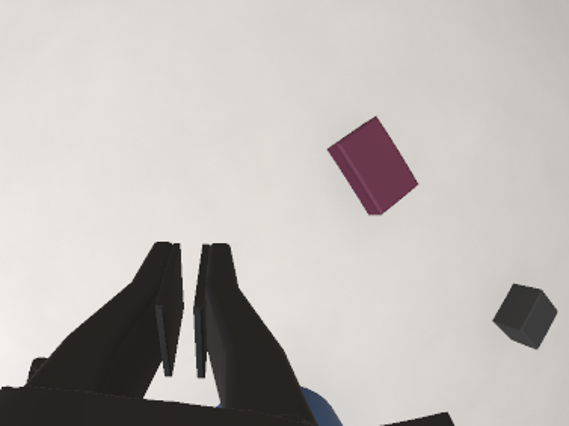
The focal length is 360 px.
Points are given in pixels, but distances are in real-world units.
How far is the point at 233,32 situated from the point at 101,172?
0.110 meters

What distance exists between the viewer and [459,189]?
0.215 meters

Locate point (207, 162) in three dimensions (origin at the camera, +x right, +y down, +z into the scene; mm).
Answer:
(-41, -27, 186)

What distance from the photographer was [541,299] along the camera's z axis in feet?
0.640

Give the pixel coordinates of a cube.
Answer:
(525, 314)

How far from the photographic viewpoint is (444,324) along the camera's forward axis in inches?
8.42

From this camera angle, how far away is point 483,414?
224 millimetres

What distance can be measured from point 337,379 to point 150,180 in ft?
0.518

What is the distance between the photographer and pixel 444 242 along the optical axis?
213mm

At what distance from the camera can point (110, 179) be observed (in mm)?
176

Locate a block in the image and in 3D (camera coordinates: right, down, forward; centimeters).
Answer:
(373, 166), at (4.7, -2.3, 18.3)

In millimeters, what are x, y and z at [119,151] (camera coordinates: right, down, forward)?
(-88, -32, 177)

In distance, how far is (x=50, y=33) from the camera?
0.547 ft

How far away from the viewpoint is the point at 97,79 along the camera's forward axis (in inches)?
6.84
